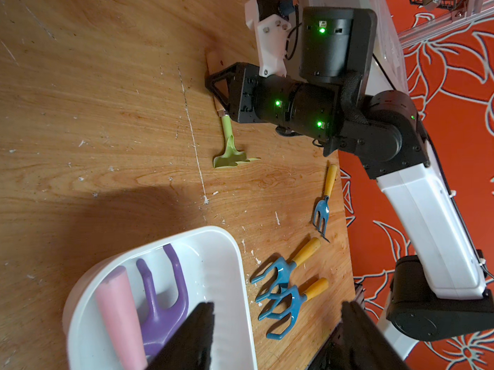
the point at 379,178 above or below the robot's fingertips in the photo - above
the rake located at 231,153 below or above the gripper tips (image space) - above
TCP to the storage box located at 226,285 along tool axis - 14.4 centimeters
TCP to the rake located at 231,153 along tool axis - 29.4 centimeters
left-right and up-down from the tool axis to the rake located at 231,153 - left by 7.0 centimeters, down by 5.0 centimeters
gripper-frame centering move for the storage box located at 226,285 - left by 6.0 centimeters, down by 15.7 centimeters
